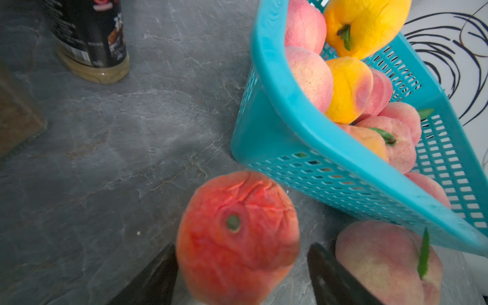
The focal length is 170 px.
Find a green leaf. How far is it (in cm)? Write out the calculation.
Pixel: (422, 268)
Endpoints: (421, 278), (428, 233)
Size in the image = sqrt((428 - 421)^2 + (278 - 233)^2) = 46 px
True size ≈ 3.5 cm
Distance = focal length * true size / size in the image = 170 * 3.5 / 46 = 12.9 cm
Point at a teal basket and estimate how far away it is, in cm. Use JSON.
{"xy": [287, 142], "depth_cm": 9.0}
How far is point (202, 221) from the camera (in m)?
0.08
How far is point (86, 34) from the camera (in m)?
0.09
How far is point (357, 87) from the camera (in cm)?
18.2
